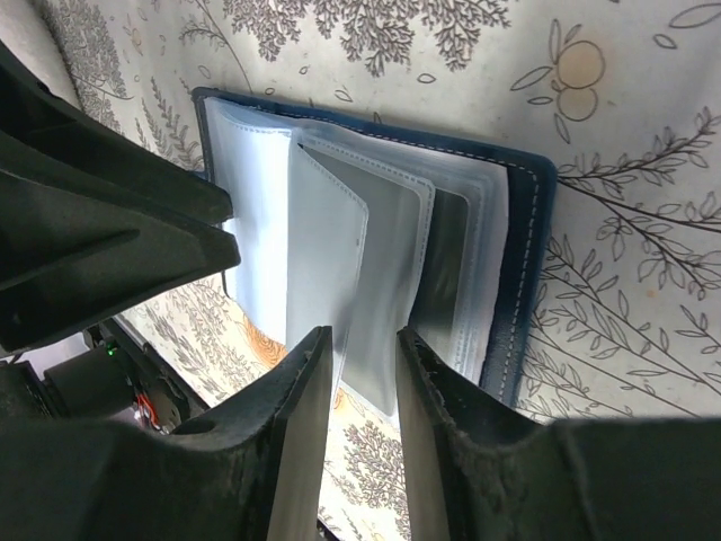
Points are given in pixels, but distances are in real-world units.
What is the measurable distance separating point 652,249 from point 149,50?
227 millimetres

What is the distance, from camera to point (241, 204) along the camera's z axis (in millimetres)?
202

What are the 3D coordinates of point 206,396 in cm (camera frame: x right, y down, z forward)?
(-11.1, 9.1, 35.2)

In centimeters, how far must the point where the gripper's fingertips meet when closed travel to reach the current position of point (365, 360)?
3.5

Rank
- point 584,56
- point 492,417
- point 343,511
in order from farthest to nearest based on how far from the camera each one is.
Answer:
point 343,511 > point 584,56 > point 492,417

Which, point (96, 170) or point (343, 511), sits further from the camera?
point (343, 511)

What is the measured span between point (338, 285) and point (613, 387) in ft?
0.30

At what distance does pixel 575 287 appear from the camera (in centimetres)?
12.3

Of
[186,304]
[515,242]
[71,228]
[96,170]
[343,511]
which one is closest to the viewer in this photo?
[515,242]

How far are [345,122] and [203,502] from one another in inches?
5.19

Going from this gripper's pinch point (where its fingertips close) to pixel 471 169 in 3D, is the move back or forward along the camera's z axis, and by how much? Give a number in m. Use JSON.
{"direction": "back", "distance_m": 0.024}

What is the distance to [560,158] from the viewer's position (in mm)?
114

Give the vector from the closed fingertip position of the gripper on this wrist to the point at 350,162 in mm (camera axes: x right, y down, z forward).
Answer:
(-4, -53, 3)

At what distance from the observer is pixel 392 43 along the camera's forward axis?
5.30 inches

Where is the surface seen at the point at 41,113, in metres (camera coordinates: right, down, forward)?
(-0.114, -0.056, 0.174)

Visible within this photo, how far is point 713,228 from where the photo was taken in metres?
0.10

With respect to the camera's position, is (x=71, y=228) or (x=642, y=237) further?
(x=71, y=228)

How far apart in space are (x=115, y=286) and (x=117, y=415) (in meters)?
0.33

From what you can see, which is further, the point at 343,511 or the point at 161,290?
the point at 343,511

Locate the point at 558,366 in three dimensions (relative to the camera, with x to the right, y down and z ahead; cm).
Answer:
(5.5, 2.7, 13.5)

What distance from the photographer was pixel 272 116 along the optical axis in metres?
0.17

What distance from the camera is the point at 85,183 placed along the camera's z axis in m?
0.15

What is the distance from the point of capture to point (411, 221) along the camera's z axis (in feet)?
0.47

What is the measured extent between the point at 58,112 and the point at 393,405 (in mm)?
163

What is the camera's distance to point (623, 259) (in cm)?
11.2

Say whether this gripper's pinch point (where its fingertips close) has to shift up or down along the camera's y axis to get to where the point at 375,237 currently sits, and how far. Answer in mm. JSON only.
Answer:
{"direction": "up", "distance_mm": 30}

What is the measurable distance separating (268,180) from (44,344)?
0.09 metres
